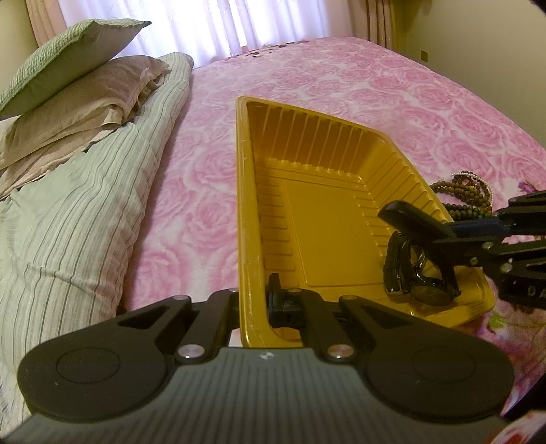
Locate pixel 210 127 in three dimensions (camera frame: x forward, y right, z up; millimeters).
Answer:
(543, -128, 200)

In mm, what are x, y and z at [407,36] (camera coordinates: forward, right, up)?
(1500, 1188, 1523)

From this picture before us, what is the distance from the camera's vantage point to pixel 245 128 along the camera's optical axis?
0.671 ft

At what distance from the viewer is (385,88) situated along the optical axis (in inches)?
21.53

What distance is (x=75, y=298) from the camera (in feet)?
0.61

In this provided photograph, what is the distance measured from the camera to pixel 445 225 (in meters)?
0.15

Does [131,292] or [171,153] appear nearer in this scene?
[131,292]

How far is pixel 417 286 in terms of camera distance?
0.555 ft

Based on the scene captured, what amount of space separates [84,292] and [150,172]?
242 mm

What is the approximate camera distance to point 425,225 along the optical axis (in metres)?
0.16

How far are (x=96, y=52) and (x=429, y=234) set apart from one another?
25.92 inches

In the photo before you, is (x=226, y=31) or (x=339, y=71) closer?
(x=339, y=71)

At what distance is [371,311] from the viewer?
8.1 cm

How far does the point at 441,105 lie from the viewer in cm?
43.9

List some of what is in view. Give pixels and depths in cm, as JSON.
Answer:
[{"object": "gold plastic tray", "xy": [244, 205], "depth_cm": 14.5}, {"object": "striped duvet", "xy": [85, 205], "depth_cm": 26.0}, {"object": "black wristwatch", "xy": [420, 283], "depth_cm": 16.8}, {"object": "brown beads", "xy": [468, 195], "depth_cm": 26.0}]

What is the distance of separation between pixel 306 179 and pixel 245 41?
67.37 inches

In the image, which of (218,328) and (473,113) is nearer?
(218,328)

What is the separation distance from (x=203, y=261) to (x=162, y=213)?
12.5 centimetres
